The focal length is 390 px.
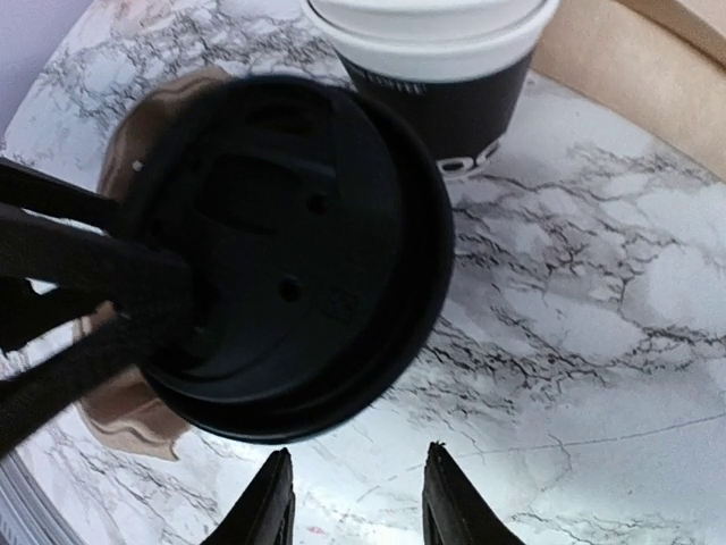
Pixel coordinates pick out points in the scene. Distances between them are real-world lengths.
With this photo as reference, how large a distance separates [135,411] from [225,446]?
52 millimetres

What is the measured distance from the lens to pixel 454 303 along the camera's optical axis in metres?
0.181

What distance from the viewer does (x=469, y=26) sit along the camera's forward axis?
82mm

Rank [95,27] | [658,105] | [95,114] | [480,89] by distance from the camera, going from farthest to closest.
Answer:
[95,27]
[95,114]
[658,105]
[480,89]

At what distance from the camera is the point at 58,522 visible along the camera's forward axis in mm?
208

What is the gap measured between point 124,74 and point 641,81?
0.414 meters

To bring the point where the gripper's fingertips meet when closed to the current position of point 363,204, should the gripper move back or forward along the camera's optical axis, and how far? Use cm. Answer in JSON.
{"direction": "back", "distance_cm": 1.7}

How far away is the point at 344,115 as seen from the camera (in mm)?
79

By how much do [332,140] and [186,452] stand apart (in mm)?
199

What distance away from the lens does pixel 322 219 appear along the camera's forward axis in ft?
0.255

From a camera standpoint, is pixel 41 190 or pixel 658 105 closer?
pixel 41 190

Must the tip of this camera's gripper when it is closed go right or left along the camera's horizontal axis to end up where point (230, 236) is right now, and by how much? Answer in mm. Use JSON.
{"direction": "left", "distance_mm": 27}

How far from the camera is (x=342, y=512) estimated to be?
0.555 feet

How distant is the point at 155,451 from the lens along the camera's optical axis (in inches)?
6.05

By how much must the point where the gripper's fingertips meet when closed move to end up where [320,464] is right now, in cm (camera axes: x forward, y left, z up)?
(8.4, 1.8, -4.5)

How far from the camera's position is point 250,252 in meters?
0.080

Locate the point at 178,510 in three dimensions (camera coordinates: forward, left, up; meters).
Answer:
(0.188, 0.105, -0.144)

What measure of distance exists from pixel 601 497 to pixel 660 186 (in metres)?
0.165

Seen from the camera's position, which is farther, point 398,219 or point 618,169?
point 618,169

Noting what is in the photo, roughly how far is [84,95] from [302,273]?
0.402 metres

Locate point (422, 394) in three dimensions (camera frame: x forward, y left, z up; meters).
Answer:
(0.175, -0.032, -0.058)

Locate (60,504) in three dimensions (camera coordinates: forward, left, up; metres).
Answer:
(0.210, 0.232, -0.187)

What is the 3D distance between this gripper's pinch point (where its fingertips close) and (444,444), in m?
0.089

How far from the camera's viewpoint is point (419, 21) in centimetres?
8.1

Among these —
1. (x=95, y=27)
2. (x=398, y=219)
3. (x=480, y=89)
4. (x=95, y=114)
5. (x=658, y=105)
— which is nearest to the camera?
(x=398, y=219)

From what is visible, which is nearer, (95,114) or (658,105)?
(658,105)

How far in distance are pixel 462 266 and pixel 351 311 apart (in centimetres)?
12.3
